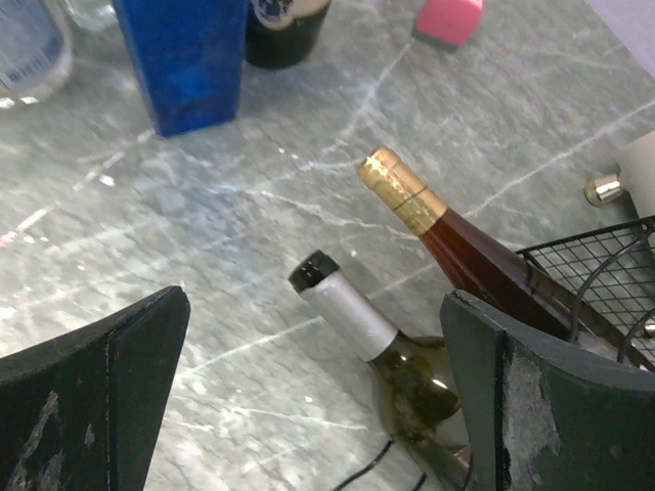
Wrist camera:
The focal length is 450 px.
**Question:** How far ahead, along the approach direction, is the blue bottle from the gripper fingers?
a. 28 cm b. 13 cm c. 3 cm d. 6 cm
**Answer:** b

**Question:** On which side, left or right, of the fingers is the wine rack seen at [647, 275]?
a. right b. left
**Answer:** a

**Question:** What is the remaining forward travel for the fingers to reach the wine rack seen at [647, 275]?
a. 24 cm b. 15 cm
**Answer:** b

**Question:** Find the left/right offset of the blue bottle relative to the tips of the gripper.
a. left: 7 cm b. right: 7 cm
**Answer:** a

